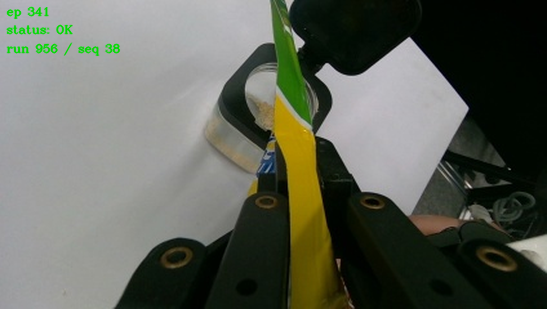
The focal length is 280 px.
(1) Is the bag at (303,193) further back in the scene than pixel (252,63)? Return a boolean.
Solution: false
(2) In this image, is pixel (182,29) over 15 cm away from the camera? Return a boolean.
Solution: true
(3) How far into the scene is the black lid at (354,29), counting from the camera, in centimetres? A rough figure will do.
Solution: approx. 19 cm
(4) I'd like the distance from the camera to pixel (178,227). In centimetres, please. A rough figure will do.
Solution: approx. 24 cm
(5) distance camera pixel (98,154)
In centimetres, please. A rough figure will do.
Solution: approx. 22 cm
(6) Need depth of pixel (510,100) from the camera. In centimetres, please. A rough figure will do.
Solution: approx. 117 cm
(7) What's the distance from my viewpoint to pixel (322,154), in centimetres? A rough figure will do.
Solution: approx. 10 cm
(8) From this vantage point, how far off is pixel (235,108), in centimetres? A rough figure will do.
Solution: approx. 19 cm
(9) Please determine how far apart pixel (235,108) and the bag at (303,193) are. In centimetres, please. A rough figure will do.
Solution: approx. 12 cm
